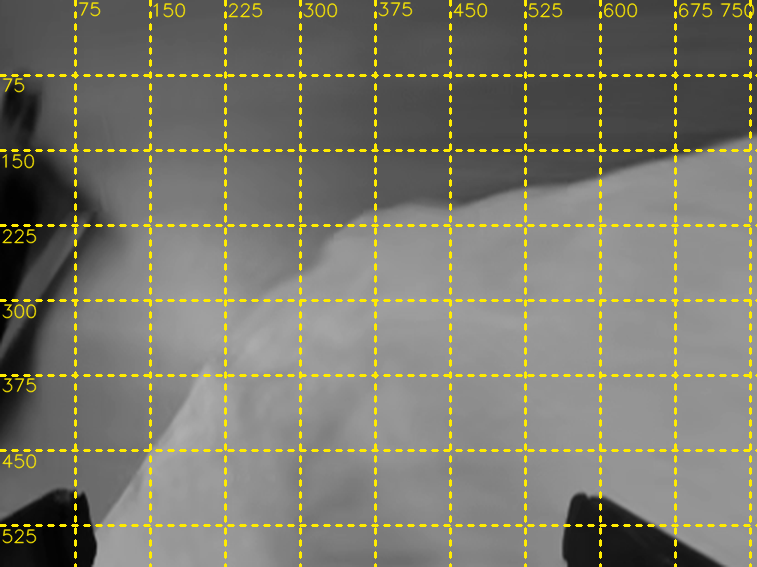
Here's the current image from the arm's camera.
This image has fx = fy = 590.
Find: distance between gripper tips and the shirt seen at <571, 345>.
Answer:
26.3 cm.
